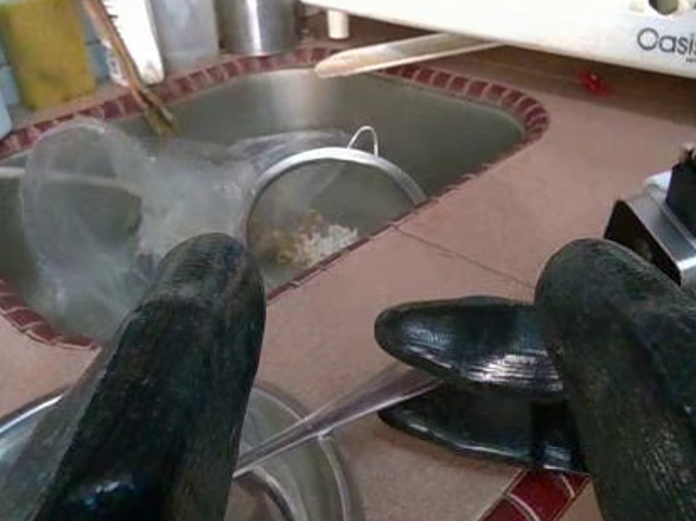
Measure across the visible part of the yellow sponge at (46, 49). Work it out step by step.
Real size ≈ 6.4 cm
Endpoints: (8, 59), (83, 40)
Apparent size = √((83 − 8)² + (59 − 40)²) = 77 px
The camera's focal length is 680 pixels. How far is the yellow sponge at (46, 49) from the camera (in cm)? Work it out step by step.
Depth = focal length × real size ÷ apparent size = 680 × 6.4 ÷ 77 = 56.5 cm
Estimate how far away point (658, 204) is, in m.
0.248
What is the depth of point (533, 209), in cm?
39.3
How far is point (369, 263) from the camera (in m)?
0.353
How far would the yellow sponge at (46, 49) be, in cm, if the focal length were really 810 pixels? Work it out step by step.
Depth = focal length × real size ÷ apparent size = 810 × 6.4 ÷ 77 = 67.3 cm
